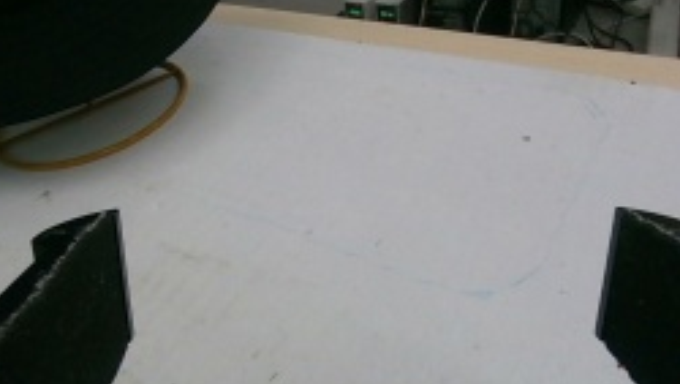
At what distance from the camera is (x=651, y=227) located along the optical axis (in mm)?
89

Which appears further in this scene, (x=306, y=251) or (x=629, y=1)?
(x=629, y=1)

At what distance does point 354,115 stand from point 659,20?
58.86 inches

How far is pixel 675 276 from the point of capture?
83mm

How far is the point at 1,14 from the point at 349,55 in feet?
0.780

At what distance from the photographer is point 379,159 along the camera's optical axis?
0.351 meters

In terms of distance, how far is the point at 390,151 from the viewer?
356 mm

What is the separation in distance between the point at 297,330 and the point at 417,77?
0.222 metres

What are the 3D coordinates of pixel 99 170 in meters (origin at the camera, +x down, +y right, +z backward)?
(-0.014, -0.161, -0.386)

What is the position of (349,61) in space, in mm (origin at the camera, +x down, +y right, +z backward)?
(-98, 6, -451)

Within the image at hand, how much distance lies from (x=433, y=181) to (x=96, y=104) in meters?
0.283

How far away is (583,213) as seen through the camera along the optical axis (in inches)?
11.70

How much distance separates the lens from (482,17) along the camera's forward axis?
161.0 cm

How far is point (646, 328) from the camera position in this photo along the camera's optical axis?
9.0cm

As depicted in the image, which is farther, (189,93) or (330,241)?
(189,93)

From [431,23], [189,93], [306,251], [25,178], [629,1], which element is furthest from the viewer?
[629,1]

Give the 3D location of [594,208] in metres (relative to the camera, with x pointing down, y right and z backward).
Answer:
(0.008, 0.125, -0.300)

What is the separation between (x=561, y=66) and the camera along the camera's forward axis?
41.1 cm

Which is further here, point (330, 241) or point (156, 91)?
point (156, 91)

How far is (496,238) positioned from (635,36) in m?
1.628

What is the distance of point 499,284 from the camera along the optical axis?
0.881ft

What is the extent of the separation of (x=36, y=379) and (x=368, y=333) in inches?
7.84

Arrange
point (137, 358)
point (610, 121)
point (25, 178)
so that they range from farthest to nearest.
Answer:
1. point (25, 178)
2. point (610, 121)
3. point (137, 358)
